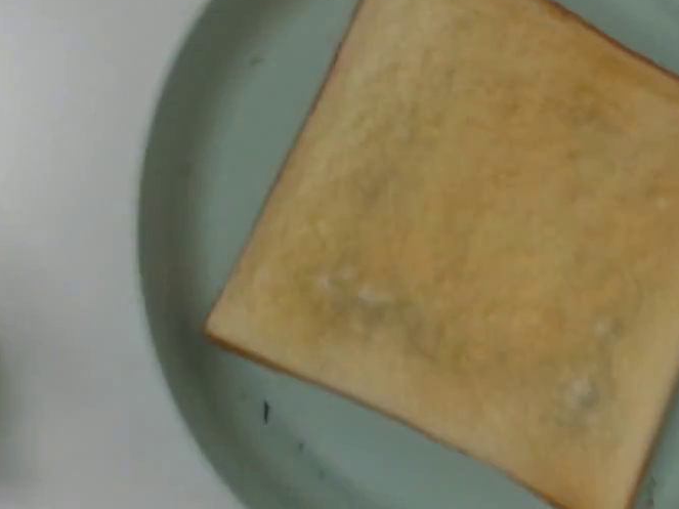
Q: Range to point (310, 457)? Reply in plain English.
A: The distance between the lens and point (310, 457) is 240 mm.
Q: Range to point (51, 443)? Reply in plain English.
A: The distance between the lens and point (51, 443) is 241 mm.
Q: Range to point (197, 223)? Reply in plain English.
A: The distance between the lens and point (197, 223) is 242 mm.
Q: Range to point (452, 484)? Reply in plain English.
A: The distance between the lens and point (452, 484) is 242 mm.
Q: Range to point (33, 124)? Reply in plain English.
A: The distance between the lens and point (33, 124) is 248 mm.
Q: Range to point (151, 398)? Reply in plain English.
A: The distance between the lens and point (151, 398) is 243 mm.
